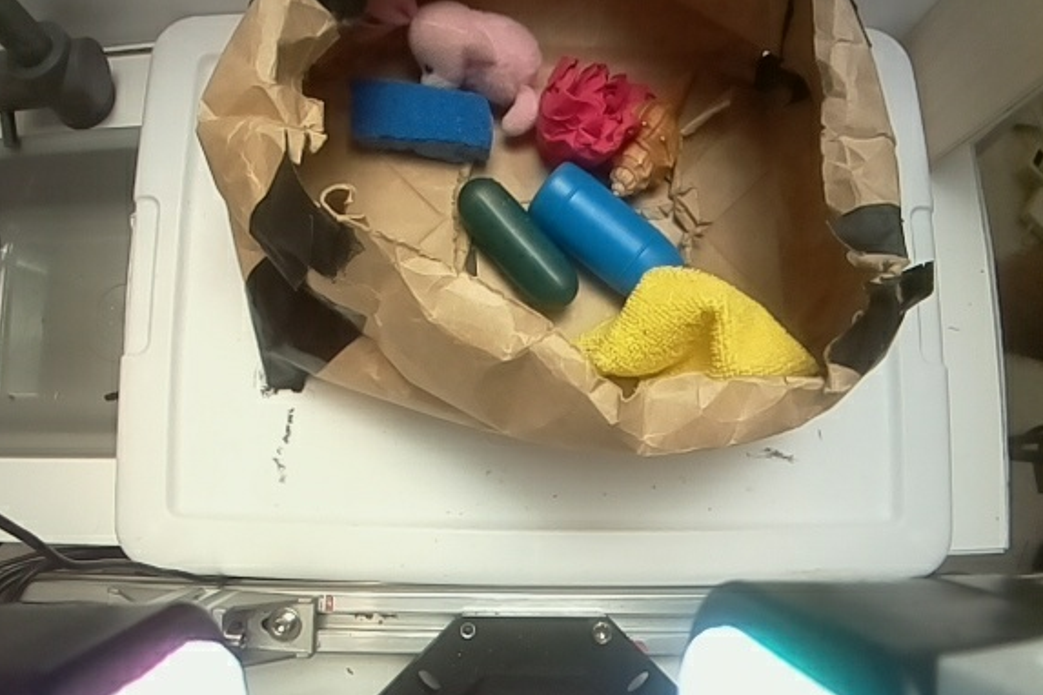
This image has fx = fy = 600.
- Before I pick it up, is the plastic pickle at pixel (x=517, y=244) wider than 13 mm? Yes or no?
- yes
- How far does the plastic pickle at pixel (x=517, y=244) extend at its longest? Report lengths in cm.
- 7.3 cm
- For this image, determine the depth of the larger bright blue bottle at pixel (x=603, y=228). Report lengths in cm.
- 26.5 cm
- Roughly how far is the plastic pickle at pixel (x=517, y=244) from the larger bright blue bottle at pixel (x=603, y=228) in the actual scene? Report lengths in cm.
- 3.8 cm
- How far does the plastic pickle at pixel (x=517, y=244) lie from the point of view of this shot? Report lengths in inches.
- 10.7 in
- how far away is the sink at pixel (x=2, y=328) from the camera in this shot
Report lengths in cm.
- 29.9 cm
